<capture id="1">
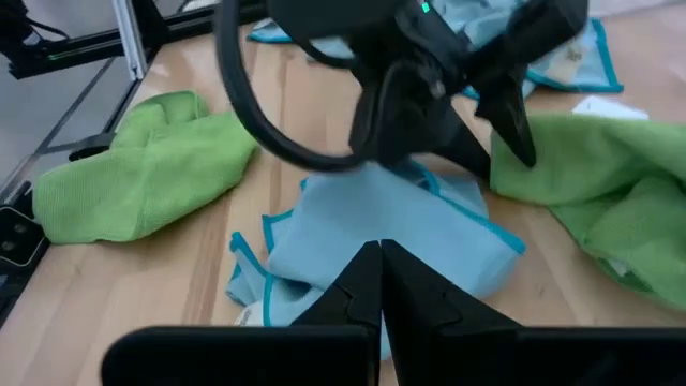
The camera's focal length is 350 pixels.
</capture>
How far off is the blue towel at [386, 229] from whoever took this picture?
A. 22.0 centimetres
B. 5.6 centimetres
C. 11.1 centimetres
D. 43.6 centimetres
A. 22.0 centimetres
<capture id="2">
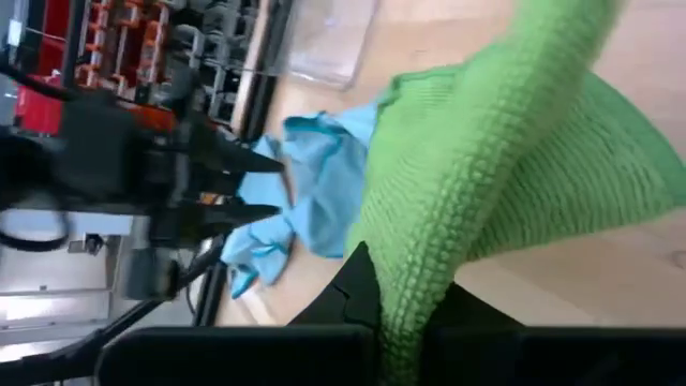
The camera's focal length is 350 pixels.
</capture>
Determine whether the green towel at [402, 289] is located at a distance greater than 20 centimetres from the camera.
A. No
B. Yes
A. No
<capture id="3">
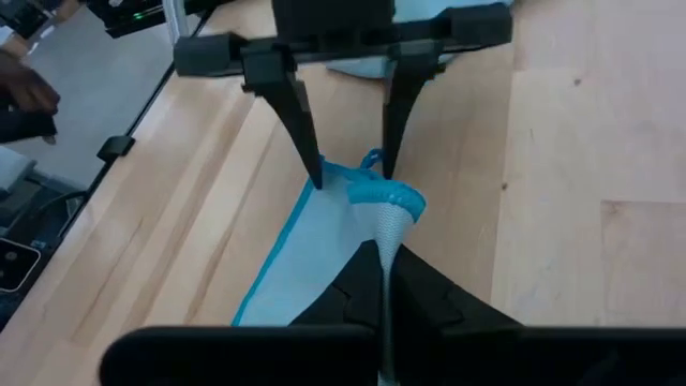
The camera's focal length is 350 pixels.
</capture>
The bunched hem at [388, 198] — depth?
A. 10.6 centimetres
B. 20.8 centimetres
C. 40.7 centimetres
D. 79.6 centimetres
A. 10.6 centimetres
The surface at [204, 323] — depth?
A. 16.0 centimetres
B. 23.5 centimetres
B. 23.5 centimetres
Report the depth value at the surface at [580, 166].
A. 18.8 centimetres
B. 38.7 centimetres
A. 18.8 centimetres
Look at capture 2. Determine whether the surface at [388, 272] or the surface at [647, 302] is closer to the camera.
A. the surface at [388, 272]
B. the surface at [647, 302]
A. the surface at [388, 272]
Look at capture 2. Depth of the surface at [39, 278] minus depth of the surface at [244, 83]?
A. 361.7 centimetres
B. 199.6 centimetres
A. 361.7 centimetres
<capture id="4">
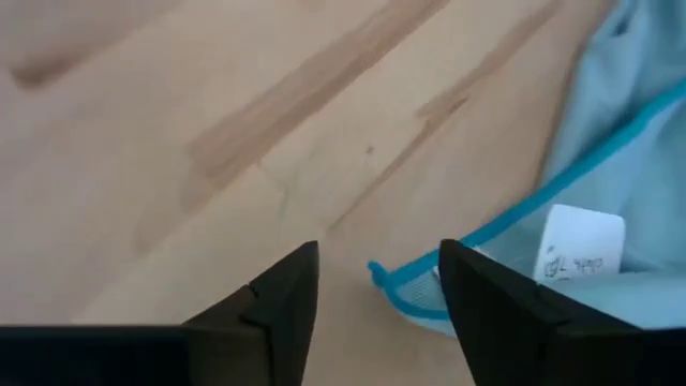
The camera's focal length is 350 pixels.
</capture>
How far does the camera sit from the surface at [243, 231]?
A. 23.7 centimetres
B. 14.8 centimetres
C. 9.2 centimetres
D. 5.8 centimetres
B. 14.8 centimetres
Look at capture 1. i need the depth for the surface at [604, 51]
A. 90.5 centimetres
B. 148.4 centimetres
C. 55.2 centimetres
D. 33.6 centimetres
D. 33.6 centimetres
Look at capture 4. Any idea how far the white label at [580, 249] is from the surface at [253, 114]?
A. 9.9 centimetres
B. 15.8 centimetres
B. 15.8 centimetres
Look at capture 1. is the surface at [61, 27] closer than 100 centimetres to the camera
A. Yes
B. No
A. Yes
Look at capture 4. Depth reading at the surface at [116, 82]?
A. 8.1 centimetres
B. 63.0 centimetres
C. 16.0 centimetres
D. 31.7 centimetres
C. 16.0 centimetres
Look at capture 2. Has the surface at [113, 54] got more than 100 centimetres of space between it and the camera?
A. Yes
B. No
A. Yes
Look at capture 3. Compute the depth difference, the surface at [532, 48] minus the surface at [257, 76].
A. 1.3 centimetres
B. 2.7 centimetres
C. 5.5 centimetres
C. 5.5 centimetres
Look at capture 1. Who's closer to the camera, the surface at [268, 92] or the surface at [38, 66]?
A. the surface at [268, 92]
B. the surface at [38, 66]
A. the surface at [268, 92]
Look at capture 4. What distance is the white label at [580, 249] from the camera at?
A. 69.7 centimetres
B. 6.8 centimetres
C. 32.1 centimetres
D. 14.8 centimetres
D. 14.8 centimetres
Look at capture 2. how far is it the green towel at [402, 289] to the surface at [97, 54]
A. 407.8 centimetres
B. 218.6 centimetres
B. 218.6 centimetres
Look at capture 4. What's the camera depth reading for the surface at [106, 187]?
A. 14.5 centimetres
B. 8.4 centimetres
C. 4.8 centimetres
A. 14.5 centimetres
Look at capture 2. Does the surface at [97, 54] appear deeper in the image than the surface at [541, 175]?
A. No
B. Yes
B. Yes
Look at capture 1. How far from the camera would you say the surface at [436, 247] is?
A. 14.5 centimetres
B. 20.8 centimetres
B. 20.8 centimetres
